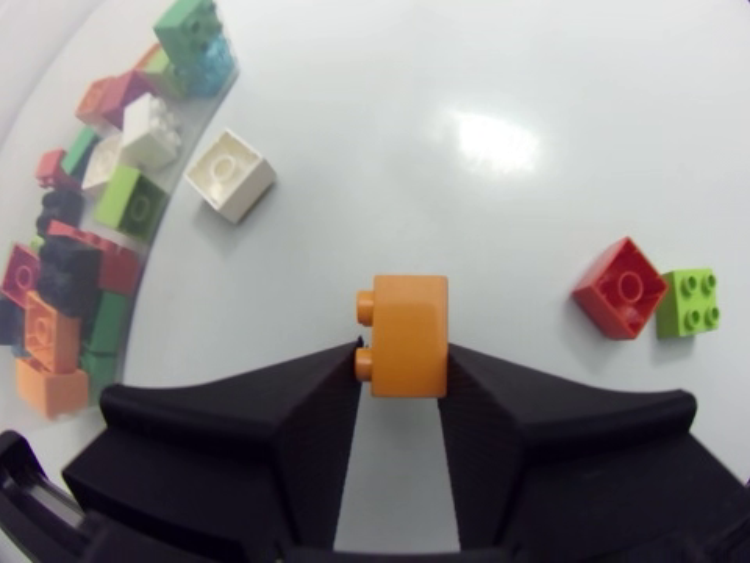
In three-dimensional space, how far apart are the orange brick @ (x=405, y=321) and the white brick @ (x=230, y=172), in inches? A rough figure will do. My estimate is 4in.
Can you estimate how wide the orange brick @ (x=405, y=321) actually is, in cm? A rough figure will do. 2cm, roughly.
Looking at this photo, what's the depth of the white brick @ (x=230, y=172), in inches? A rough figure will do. It's roughly 6in from the lens.
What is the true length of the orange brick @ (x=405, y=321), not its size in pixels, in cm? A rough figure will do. Looks like 3cm.
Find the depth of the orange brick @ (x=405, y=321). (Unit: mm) Roughly 95mm from the viewpoint.
